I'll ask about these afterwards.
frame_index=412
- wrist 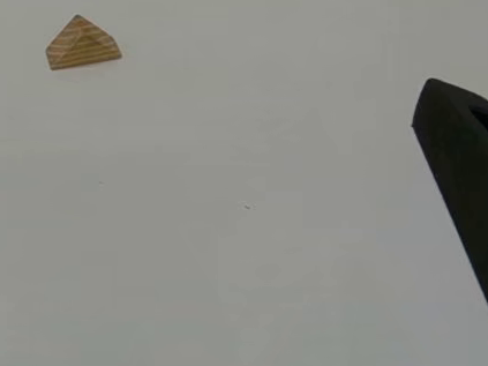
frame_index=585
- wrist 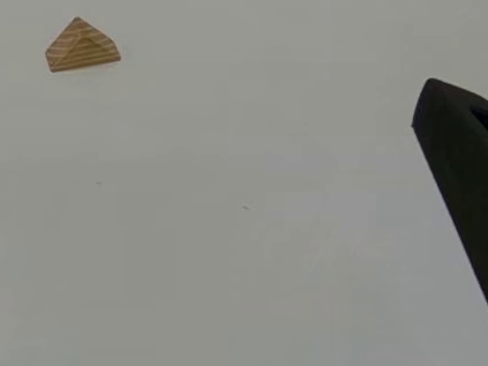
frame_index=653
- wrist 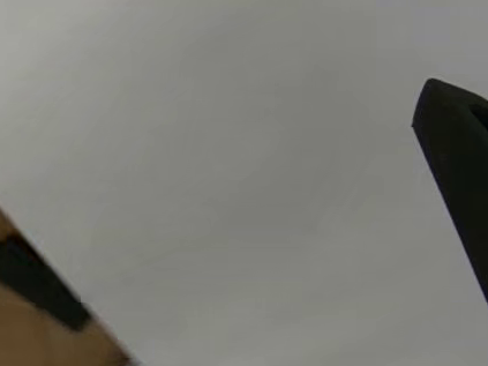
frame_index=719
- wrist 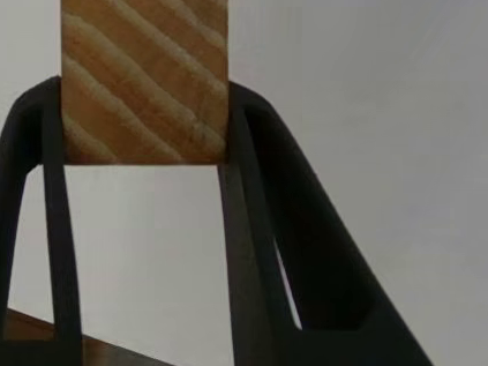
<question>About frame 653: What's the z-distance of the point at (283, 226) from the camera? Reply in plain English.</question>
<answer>From the lens, the point at (283, 226) is about 28.8 cm away.</answer>
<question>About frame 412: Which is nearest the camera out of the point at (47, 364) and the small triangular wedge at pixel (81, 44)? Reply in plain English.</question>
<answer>Weighing the point at (47, 364) against the small triangular wedge at pixel (81, 44) for camera distance, the nearer is the point at (47, 364).</answer>
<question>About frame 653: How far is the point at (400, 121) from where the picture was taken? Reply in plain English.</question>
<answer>The point at (400, 121) sits 26.8 cm from the camera.</answer>
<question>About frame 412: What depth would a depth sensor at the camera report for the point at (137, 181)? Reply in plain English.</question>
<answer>The point at (137, 181) is at a depth of 41.0 cm.</answer>
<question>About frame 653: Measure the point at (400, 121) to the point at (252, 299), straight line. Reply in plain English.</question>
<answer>The direct distance between the point at (400, 121) and the point at (252, 299) works out to 9.1 cm.</answer>
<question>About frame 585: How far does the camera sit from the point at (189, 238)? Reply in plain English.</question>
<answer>From the look of it, the point at (189, 238) is 38.9 cm from the camera.</answer>
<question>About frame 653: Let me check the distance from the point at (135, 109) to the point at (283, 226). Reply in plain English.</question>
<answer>The straight-line distance between the point at (135, 109) and the point at (283, 226) is 7.0 cm.</answer>
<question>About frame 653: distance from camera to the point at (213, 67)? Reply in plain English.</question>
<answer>The distance between the camera and the point at (213, 67) comes out to 26.5 cm.</answer>
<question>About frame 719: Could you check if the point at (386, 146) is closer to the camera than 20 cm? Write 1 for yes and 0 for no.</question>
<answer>0</answer>
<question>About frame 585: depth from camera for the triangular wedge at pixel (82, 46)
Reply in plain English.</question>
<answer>The estimated depth of the triangular wedge at pixel (82, 46) from the camera is 48.0 cm.</answer>
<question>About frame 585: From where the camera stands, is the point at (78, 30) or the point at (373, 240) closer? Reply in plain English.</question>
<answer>Between the point at (78, 30) and the point at (373, 240), the one more in the foreground is the point at (373, 240).</answer>
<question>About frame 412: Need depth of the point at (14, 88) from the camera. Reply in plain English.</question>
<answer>The camera sees the point at (14, 88) at a depth of 45.9 cm.</answer>
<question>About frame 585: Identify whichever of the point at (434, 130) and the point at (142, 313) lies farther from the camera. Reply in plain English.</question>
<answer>Comparing the point at (142, 313) and the point at (434, 130), the more distant object is the point at (142, 313).</answer>
